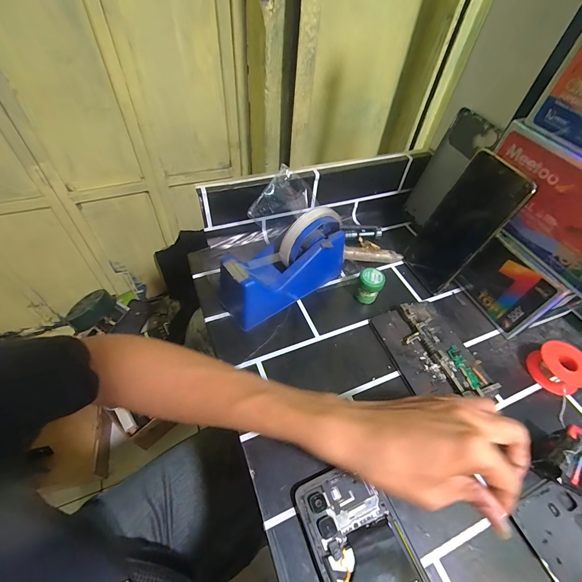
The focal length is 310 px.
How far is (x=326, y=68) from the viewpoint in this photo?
2.271ft

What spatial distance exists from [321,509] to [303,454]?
0.147 feet

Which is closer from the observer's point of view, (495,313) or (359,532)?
(359,532)

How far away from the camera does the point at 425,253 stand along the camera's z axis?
0.430 m

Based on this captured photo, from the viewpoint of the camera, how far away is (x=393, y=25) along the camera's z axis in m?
0.704

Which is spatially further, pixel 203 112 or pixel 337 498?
pixel 203 112

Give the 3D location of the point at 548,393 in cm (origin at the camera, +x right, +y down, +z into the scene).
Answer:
(28.2, 11.2, 34.1)

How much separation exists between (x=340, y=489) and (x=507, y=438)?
0.139 metres

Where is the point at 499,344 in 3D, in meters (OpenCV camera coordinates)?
(0.254, 0.065, 0.379)

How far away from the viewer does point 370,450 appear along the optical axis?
0.205 m

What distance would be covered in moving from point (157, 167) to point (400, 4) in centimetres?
71.1

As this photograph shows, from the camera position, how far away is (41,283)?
1.005m

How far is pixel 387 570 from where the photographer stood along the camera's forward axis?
23.6 centimetres

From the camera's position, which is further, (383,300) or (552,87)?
(383,300)

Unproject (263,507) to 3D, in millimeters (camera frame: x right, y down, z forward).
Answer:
(-23, 183, 263)

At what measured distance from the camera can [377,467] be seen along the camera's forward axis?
0.659 ft

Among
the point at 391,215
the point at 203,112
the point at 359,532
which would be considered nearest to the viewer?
the point at 359,532

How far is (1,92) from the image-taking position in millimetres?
634

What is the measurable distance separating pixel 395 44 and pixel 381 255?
62.4cm

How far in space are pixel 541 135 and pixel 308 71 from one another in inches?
20.35

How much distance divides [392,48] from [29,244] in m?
1.115

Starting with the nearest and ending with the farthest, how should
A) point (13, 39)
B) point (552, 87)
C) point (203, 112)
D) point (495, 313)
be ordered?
point (552, 87) < point (495, 313) < point (13, 39) < point (203, 112)

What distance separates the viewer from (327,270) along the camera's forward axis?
0.401m
